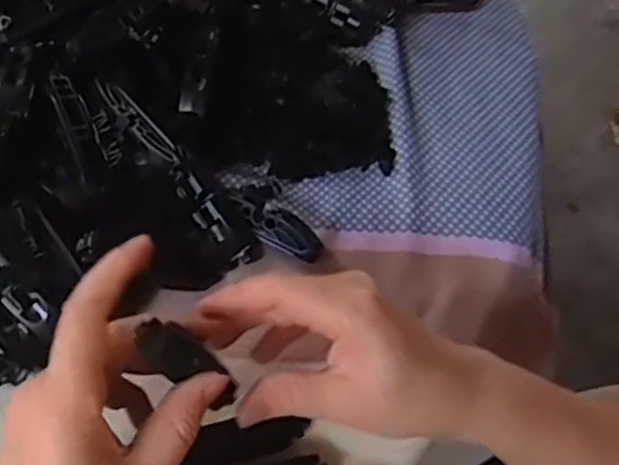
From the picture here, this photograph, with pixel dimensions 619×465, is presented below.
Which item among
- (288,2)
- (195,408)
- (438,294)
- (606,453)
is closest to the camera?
(195,408)

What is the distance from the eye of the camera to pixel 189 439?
0.267 metres

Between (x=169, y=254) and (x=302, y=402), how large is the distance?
0.120 metres

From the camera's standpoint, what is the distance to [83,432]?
9.45 inches

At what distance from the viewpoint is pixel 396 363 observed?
29.8 centimetres

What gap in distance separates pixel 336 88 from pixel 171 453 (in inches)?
10.87

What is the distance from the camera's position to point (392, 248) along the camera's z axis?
41.2 cm

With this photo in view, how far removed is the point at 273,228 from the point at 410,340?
115 mm

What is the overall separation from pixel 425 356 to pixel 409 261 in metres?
0.104

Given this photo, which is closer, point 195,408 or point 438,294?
point 195,408

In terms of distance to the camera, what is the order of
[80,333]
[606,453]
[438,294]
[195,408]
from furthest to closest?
1. [438,294]
2. [606,453]
3. [195,408]
4. [80,333]

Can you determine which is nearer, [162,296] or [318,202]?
[162,296]

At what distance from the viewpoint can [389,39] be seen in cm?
51.2

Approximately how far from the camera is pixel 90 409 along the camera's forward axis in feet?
0.792

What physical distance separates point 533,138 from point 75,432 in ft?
1.221

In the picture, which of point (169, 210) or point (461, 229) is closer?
point (169, 210)

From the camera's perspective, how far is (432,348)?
31.4cm

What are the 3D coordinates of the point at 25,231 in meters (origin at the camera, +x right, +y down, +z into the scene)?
(-0.147, -0.001, 0.338)

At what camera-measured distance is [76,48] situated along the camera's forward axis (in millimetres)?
388

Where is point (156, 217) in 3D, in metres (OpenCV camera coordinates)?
(-0.086, -0.008, 0.372)

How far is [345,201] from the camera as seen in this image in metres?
0.428

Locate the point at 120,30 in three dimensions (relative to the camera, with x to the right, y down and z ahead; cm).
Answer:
(-11.6, -12.3, 39.3)

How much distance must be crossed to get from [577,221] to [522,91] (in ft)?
3.766
